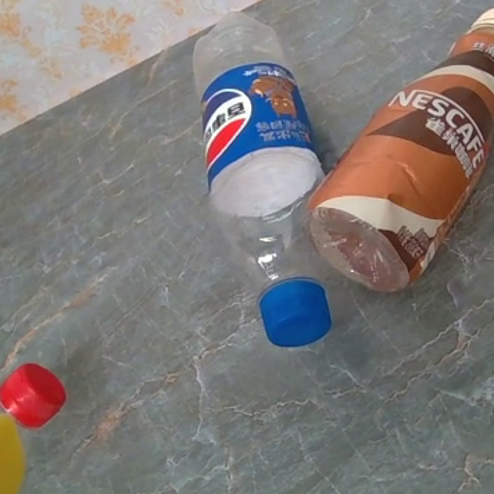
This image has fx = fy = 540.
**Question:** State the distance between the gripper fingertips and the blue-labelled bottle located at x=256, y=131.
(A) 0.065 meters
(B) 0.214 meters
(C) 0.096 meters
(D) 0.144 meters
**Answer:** (B) 0.214 meters

